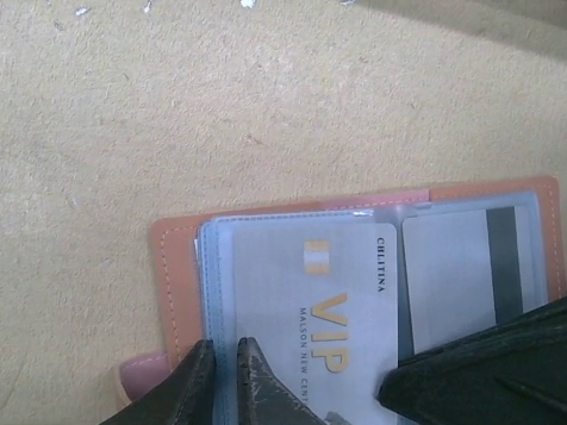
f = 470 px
The reddish-brown card holder at (x=175, y=279) would fall on which page of a book spread, left or right, if the image is printed as-is?
A. right
B. left
B
Taking x to grow rightward, would the offset dx = x_centre - x_object for the reddish-brown card holder at (x=175, y=279) be positive or negative?
A. negative
B. positive
B
